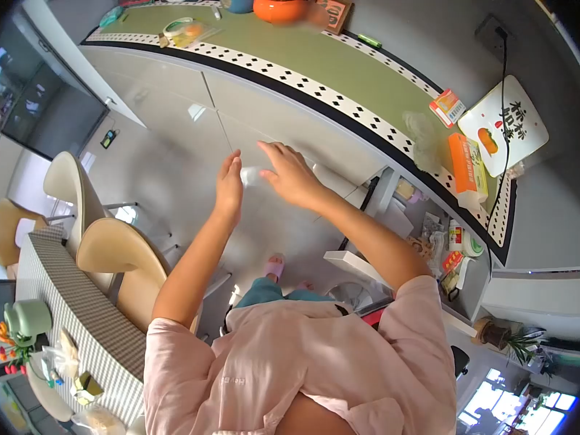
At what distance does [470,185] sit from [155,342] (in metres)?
0.634

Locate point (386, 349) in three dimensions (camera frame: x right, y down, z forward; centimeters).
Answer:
(12.3, 16.5, 22.5)

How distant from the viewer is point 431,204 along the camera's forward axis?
1.748 ft

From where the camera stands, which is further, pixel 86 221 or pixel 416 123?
pixel 86 221

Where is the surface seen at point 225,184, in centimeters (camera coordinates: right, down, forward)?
(-10.1, -5.2, 33.8)

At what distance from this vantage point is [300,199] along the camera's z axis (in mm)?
344

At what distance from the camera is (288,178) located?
0.346 m

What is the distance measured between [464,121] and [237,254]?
1.361 meters

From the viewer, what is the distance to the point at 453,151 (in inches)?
14.91

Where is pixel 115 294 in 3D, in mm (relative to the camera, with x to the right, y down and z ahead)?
(-803, 353, 743)

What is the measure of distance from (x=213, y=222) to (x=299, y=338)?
0.727ft

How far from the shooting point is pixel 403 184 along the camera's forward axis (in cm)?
49.7

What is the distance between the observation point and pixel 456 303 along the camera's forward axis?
0.467m

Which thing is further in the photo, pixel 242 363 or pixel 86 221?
pixel 86 221

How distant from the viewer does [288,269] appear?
59.63 inches

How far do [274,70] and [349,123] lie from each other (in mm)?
193

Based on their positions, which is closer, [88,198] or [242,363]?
[242,363]

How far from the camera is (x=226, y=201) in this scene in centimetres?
33.5

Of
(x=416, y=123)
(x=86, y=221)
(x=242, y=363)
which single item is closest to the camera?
(x=242, y=363)

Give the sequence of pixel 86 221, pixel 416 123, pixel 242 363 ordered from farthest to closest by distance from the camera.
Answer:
pixel 86 221 → pixel 416 123 → pixel 242 363

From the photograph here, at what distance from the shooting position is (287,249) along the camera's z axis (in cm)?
141.9

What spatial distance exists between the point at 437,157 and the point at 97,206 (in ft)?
3.511

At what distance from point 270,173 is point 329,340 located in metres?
0.280
